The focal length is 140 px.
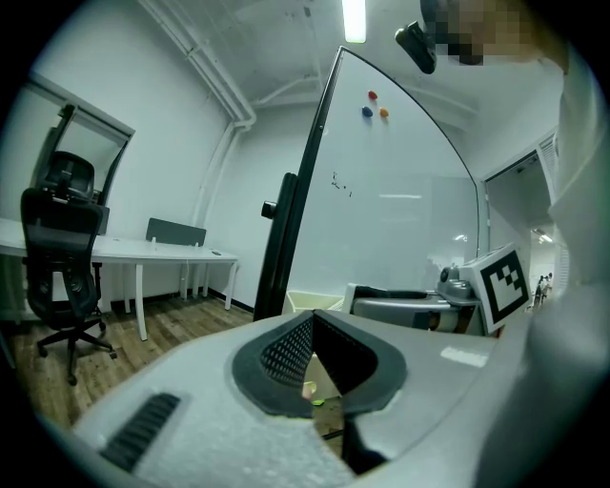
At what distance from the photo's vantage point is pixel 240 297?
182.1 centimetres

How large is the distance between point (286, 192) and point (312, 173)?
0.057 m

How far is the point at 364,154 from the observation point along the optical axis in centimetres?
25.0

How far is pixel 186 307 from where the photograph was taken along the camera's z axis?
135.0 centimetres

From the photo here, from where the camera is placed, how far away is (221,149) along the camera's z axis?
5.833 feet

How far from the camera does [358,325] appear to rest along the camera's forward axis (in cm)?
7.9

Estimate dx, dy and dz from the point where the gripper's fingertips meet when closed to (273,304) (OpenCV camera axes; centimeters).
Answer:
(-5.8, 3.6, 8.3)

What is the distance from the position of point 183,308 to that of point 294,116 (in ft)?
10.163

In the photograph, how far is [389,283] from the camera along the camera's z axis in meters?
0.279

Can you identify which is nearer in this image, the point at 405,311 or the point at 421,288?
the point at 405,311

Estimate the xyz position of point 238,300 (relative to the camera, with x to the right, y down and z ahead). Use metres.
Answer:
(-0.971, 0.822, 1.822)

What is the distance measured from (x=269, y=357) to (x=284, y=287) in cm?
14.7

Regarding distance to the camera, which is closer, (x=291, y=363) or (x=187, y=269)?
(x=291, y=363)

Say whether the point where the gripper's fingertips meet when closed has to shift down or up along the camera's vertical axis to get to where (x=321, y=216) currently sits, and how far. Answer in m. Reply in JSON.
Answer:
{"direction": "up", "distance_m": 0.093}

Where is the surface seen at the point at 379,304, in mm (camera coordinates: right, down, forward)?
(71, 62, 128)

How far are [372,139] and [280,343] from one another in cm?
36.8

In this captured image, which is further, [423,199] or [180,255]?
[180,255]

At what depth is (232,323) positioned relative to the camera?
4.739 ft

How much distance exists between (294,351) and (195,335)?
5.405 feet

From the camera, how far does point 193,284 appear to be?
1646 mm

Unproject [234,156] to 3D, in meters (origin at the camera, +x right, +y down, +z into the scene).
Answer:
(-1.160, -1.353, 1.946)

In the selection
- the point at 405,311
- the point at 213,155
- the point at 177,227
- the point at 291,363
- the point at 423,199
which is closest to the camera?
the point at 291,363

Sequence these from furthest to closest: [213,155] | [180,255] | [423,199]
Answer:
[213,155] > [180,255] > [423,199]

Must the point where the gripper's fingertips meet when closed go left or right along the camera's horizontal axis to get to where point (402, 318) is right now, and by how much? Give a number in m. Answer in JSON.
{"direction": "right", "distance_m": 0.081}

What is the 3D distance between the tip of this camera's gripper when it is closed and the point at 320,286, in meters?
0.116

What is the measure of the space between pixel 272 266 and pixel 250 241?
5.864 ft

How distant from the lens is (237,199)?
1883 millimetres
